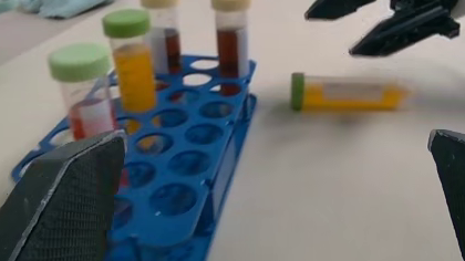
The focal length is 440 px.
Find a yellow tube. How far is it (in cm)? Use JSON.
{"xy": [348, 91], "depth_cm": 40.4}
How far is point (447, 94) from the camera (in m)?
0.43
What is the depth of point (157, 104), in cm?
34.7
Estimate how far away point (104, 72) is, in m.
0.26
